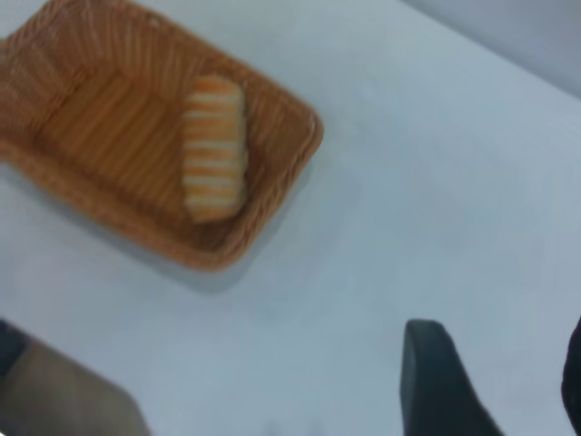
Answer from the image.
Measured end to end, the bread seen at (214,148) is approximately 14 centimetres.
In reality, the bread seen at (214,148) is 6 centimetres wide.
By my estimate, the bread seen at (214,148) is 52 centimetres from the camera.
The actual distance between the bread seen at (214,148) and the basket seen at (109,118) is close to 14 centimetres.
